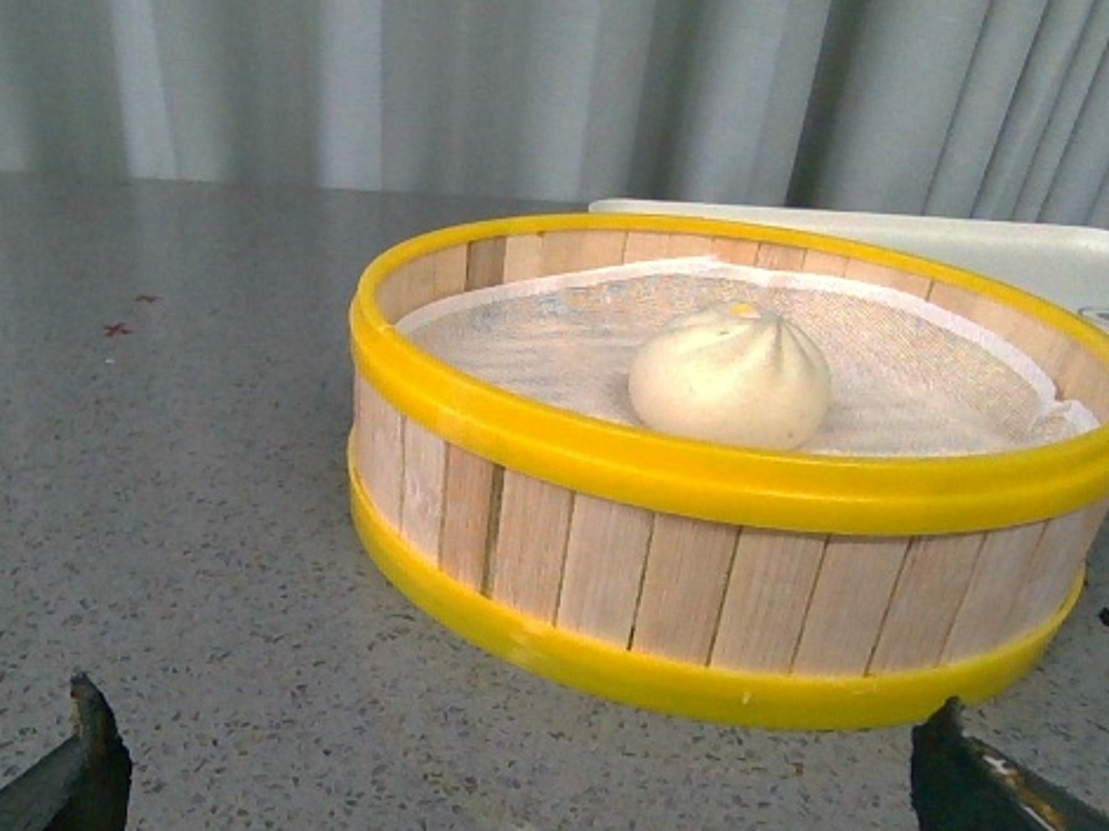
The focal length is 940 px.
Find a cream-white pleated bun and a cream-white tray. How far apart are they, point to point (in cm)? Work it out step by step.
Cream-white pleated bun: at (733, 373), depth ≈ 26.2 cm
Cream-white tray: at (1065, 260), depth ≈ 64.4 cm
Difference in the image plane ≈ 38.8 cm
Depth difference = 64.4 - 26.2 = 38.2 cm
Total distance = sqrt(difference in the image plane^2 + depth difference^2) = sqrt(38.8^2 + 38.2^2) = 54.4 cm
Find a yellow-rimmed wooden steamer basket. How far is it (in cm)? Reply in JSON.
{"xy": [712, 577], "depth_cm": 19.9}
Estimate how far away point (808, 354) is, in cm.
27.1
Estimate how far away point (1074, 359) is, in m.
0.274
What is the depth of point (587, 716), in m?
0.216
